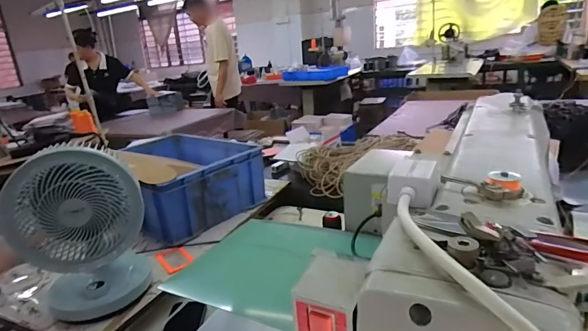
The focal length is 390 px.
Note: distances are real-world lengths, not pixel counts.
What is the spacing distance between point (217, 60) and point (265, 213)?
6.411 ft

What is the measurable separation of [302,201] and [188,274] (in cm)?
53.0

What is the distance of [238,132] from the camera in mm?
2805

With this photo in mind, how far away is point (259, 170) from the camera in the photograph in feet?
3.490

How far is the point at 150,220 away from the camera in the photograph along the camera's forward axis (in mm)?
915

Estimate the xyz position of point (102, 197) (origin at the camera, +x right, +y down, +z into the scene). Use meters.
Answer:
(-0.334, 0.056, 0.654)

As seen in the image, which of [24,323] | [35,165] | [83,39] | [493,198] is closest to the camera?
[493,198]

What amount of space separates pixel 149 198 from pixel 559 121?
129.1 cm

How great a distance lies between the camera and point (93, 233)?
0.661m

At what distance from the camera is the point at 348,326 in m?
0.247

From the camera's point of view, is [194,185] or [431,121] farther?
[431,121]

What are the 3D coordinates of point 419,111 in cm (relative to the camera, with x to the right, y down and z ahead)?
(61.2, -26.4, 196.1)

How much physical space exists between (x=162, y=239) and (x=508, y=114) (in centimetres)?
76.8

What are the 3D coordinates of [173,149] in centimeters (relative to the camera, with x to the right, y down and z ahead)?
(-41.9, -5.6, 131.2)

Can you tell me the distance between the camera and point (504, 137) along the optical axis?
1.666 feet

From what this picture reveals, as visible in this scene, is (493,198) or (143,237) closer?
(493,198)

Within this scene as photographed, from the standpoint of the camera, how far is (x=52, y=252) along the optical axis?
0.672 meters

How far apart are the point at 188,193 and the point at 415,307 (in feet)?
2.424

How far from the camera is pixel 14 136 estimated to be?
6.605 feet

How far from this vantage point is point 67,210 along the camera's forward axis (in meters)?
0.633

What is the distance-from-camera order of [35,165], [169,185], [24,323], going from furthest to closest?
[169,185]
[24,323]
[35,165]

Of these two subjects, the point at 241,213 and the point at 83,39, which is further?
the point at 83,39

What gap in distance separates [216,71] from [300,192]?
1921 millimetres
